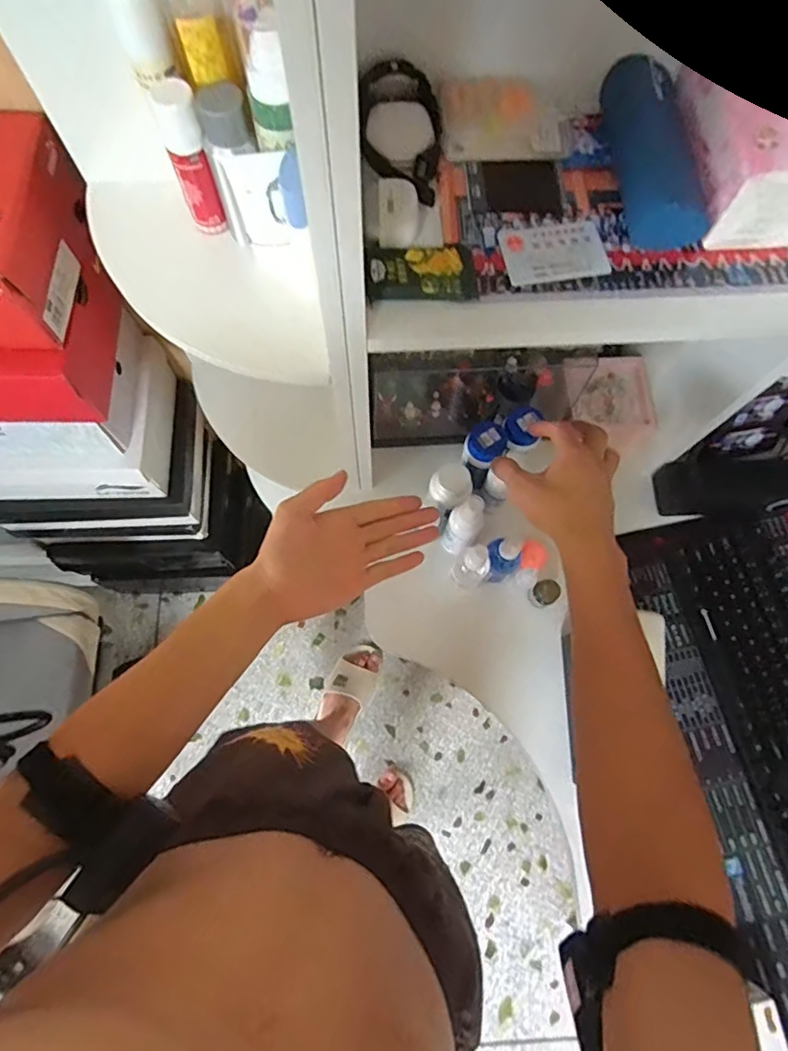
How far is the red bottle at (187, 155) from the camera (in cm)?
45.8
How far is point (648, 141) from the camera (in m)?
0.44
